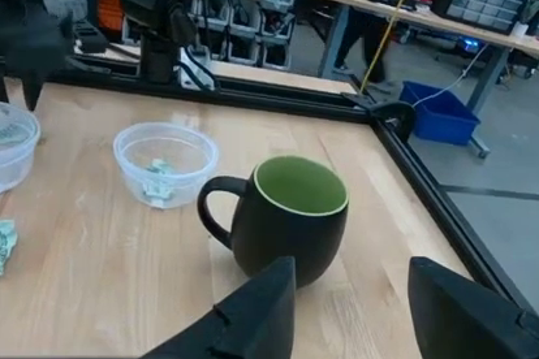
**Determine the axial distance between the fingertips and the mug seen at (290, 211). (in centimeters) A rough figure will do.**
21 cm

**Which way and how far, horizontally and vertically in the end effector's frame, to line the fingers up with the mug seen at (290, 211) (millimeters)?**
Left by 25 mm, then down by 67 mm

